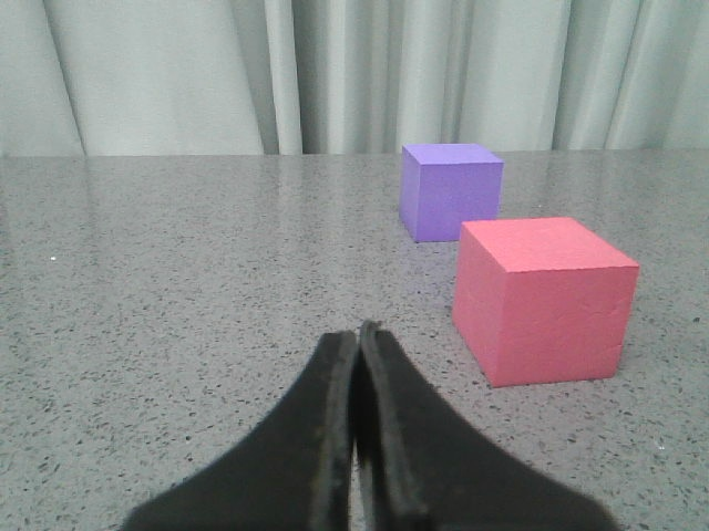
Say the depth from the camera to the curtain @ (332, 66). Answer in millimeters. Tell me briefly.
The curtain @ (332, 66) appears at a camera distance of 617mm.
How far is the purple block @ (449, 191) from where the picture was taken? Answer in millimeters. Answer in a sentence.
The camera sees the purple block @ (449, 191) at a depth of 386mm.
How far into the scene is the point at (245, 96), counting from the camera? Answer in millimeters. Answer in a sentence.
From the look of it, the point at (245, 96) is 612mm from the camera.
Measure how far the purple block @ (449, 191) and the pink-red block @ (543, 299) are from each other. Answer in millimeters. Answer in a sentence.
The distance from the purple block @ (449, 191) to the pink-red block @ (543, 299) is 166mm.
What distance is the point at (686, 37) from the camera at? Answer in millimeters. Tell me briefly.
The depth of the point at (686, 37) is 652mm.
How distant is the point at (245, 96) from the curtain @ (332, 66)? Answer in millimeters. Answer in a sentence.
The distance from the curtain @ (332, 66) to the point at (245, 96) is 104mm.
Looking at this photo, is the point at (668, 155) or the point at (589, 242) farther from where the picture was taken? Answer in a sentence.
As for the point at (668, 155) and the point at (589, 242), the farther away is the point at (668, 155).
